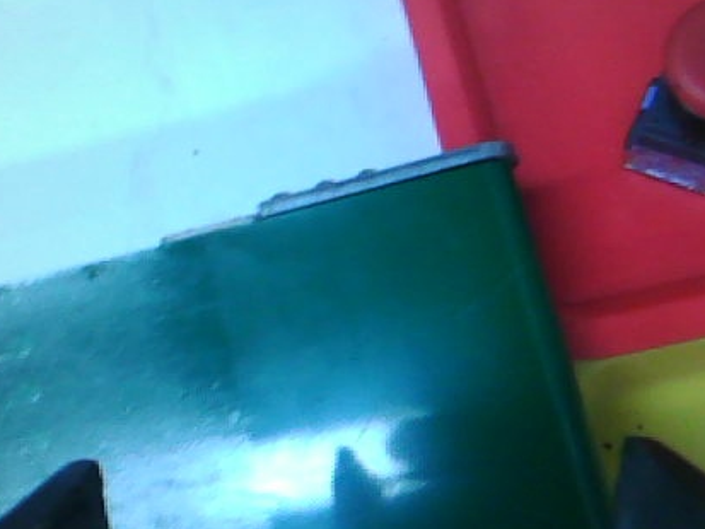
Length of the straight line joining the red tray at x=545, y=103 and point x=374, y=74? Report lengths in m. 0.069 meters
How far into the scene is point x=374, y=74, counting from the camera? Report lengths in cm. 34.2 centimeters
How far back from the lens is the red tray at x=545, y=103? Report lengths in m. 0.330 meters
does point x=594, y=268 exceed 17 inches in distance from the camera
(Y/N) N
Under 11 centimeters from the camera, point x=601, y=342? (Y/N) N
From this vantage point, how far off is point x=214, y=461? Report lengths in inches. 9.6 inches
